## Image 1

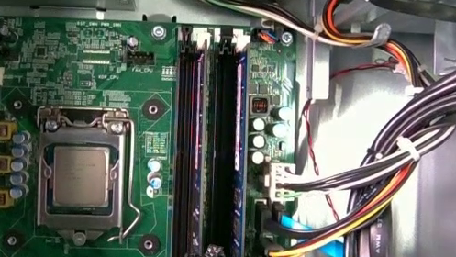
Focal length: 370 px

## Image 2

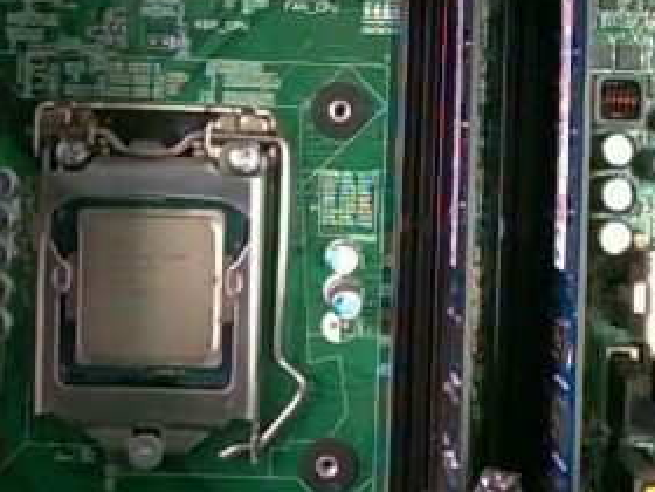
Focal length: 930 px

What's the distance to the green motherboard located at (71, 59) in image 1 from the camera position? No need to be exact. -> 8 inches
